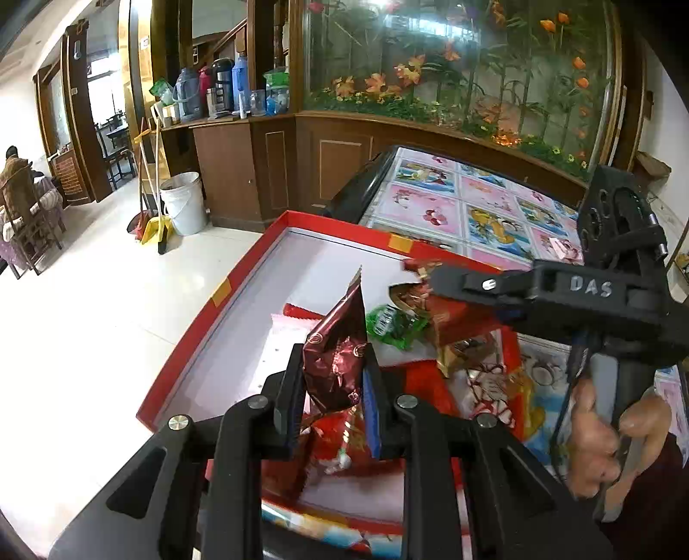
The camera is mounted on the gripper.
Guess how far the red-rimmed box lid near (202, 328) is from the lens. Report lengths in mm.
191
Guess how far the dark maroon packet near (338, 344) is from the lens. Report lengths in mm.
109
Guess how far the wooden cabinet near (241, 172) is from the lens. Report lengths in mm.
1371
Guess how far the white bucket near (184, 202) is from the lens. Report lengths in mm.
1482
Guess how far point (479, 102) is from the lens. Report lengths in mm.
962
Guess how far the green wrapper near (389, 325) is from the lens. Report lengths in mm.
201
